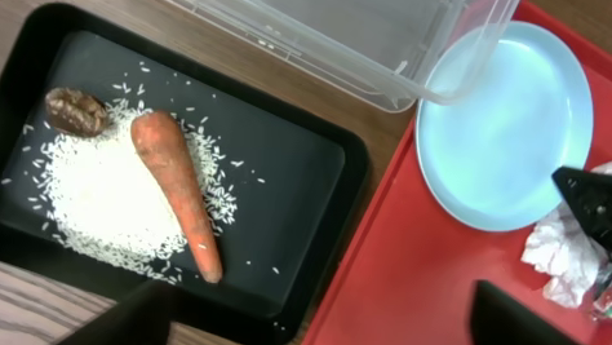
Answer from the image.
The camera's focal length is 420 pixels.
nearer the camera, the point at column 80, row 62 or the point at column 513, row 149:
The point at column 80, row 62.
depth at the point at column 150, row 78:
339 millimeters.
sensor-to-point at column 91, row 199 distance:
341 millimeters.
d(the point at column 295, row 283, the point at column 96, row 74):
237 millimeters.
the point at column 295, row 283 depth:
369 millimeters.
